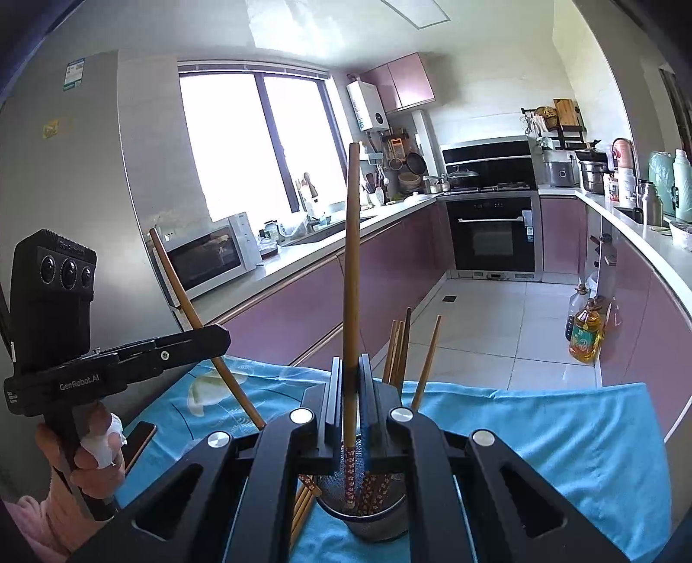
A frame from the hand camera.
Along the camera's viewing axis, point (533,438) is 23.0 cm out.
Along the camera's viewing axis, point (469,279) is 226.1 cm out.
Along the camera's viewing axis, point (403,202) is 209.5 cm out.
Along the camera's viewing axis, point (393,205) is 204.9 cm out.
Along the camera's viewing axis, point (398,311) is 171.2 cm out.
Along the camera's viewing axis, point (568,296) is 153.4 cm out.
